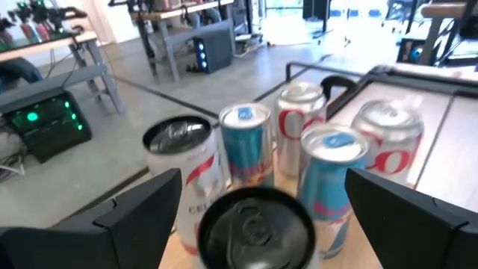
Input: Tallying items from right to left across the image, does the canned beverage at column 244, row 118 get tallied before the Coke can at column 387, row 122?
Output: no
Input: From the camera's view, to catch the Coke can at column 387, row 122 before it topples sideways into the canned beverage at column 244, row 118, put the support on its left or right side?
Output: left
